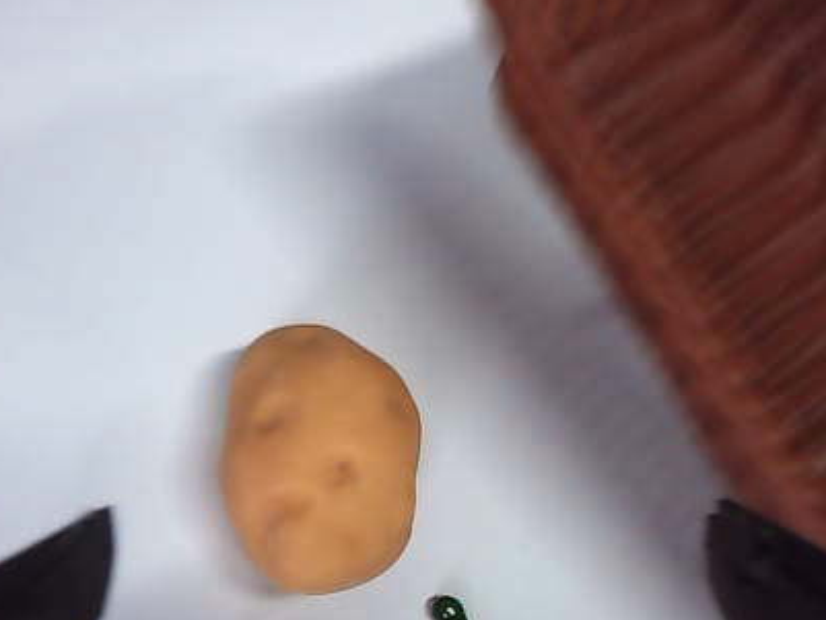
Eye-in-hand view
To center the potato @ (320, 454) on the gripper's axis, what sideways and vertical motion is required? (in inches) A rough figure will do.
1 to the left and 2 down

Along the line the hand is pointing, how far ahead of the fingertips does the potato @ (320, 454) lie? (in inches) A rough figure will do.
5

